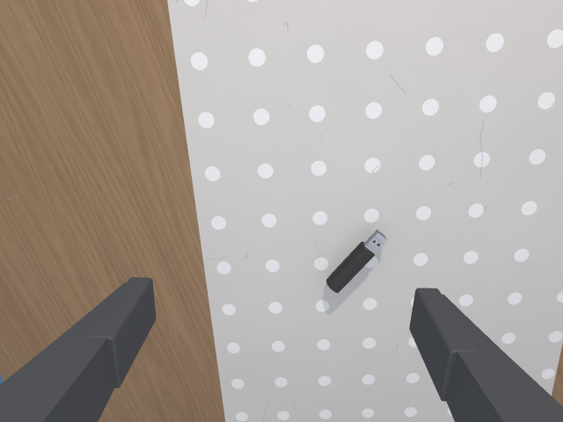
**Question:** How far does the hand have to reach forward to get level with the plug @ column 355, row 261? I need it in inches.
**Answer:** 4.3 in

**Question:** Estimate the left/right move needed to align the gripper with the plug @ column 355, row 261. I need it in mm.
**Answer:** 43 mm to the right

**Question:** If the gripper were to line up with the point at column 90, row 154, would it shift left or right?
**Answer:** left

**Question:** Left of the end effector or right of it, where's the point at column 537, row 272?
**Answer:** right

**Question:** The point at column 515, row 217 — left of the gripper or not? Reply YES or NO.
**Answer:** NO

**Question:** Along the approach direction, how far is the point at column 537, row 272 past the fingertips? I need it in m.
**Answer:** 0.122 m

